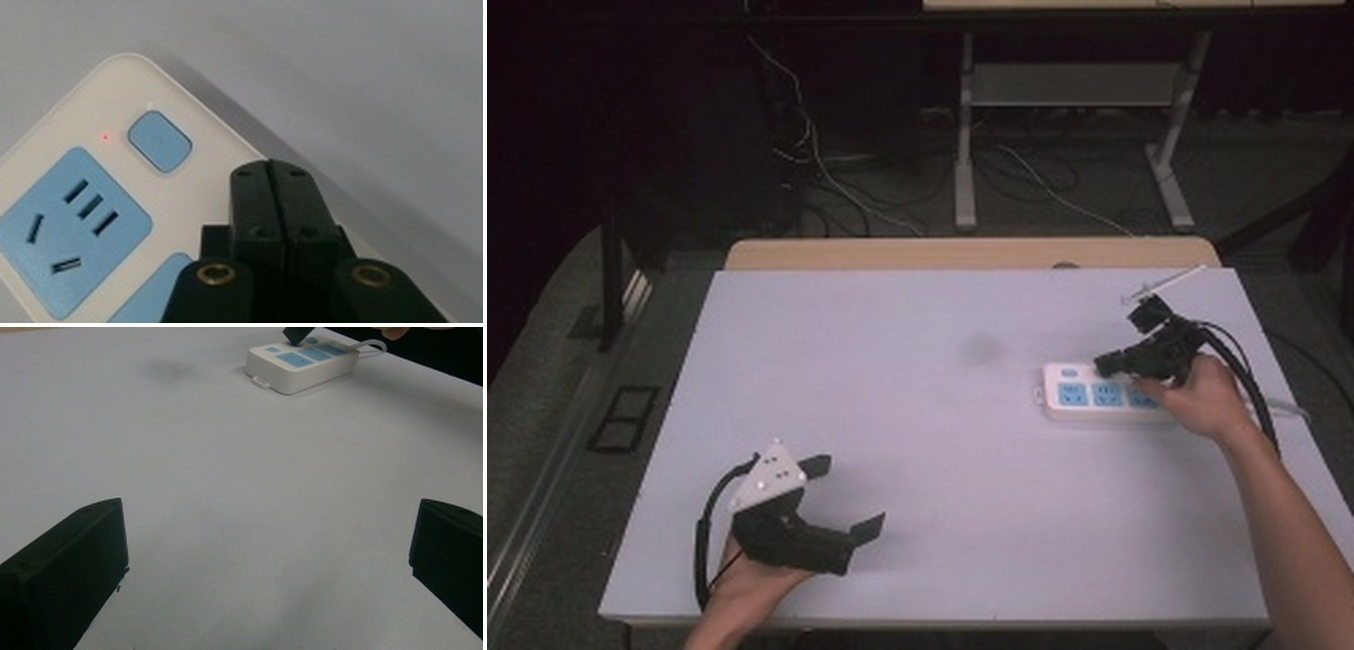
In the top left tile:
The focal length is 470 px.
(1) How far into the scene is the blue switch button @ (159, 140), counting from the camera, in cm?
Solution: I'd say 12.4 centimetres.
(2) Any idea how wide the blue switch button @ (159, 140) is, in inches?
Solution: 0.4 inches
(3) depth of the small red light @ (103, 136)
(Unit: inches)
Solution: Estimated at 5.0 inches.
